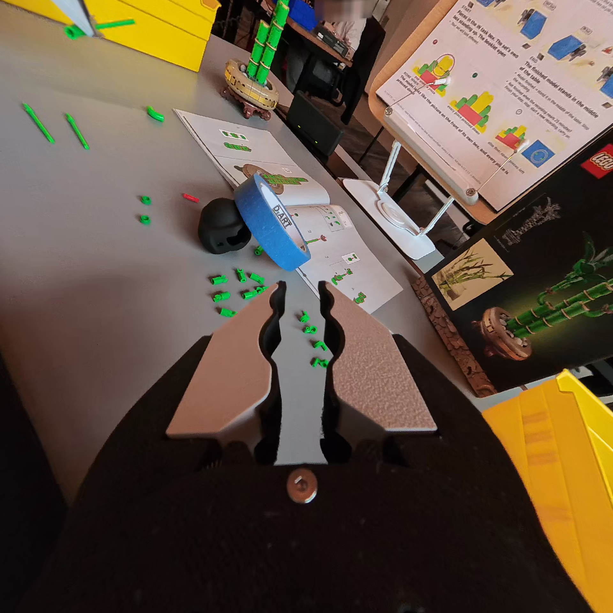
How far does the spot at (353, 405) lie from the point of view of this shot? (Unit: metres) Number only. 0.069
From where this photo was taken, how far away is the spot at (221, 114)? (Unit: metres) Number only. 0.428
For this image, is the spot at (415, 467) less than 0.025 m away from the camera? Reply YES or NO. NO
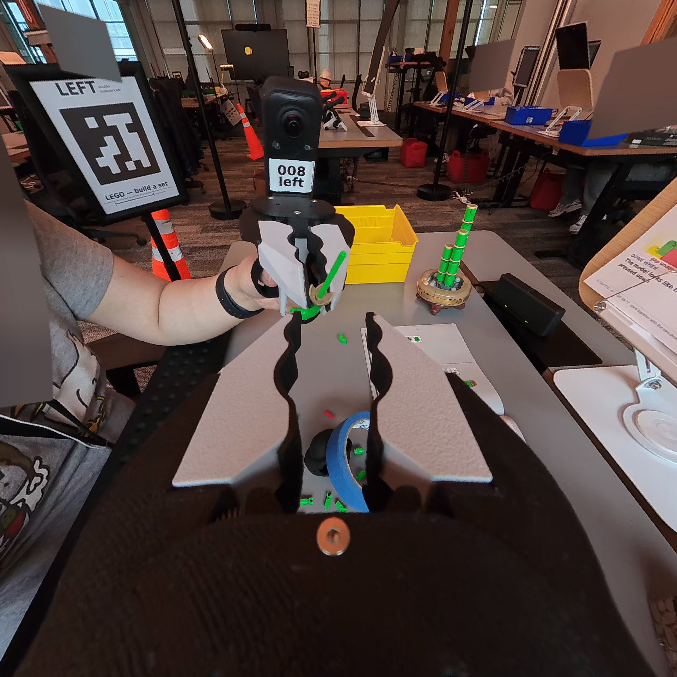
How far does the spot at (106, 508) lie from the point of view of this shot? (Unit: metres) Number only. 0.058
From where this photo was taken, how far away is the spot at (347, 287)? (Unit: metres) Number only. 0.625
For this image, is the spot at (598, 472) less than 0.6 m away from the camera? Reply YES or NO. YES
